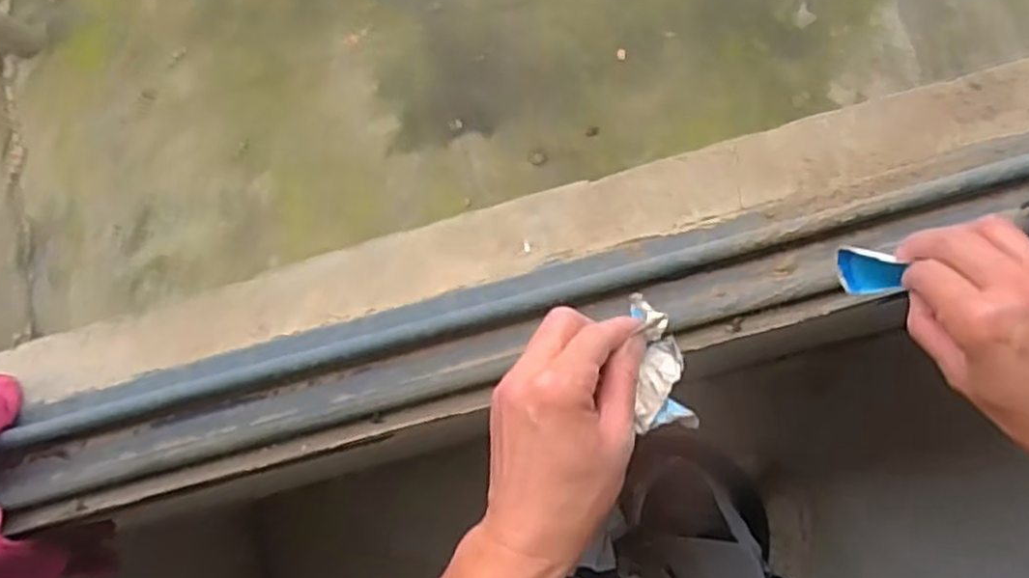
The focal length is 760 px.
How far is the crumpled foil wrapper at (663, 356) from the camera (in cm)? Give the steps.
Opposite edges: (640, 294), (658, 428)
Actual span ≈ 7.8 cm
Span in pixels = sqrt((658 - 640)^2 + (428 - 294)^2) = 135 px
Depth = focal length * actual span / span in pixels = 760 * 7.8 / 135 = 43.9 cm
